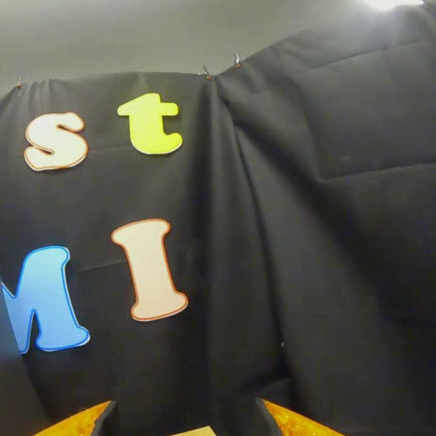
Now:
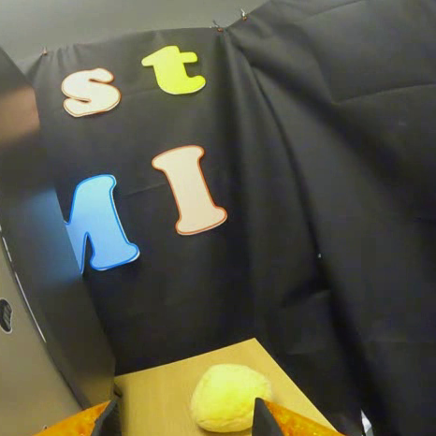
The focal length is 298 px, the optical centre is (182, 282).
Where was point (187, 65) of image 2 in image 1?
[166, 119]
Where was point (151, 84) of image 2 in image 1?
[123, 139]
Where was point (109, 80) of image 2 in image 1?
[78, 129]
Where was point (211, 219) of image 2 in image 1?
[170, 305]
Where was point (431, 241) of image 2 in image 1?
[408, 340]
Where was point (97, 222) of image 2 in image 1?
[46, 298]
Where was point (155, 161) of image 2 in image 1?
[115, 234]
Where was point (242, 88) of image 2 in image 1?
[221, 152]
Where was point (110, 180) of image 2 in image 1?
[63, 252]
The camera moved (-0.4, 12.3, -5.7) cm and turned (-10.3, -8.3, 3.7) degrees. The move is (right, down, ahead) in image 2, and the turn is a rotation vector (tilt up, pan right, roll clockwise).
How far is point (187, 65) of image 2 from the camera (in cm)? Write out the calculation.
Match in image 1: (166, 119)
Lens distortion: too large to triangulate
Depth: about 75.9 cm
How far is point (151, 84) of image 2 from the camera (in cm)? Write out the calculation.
Match in image 1: (123, 139)
Lens distortion: too large to triangulate
Depth: about 75.4 cm
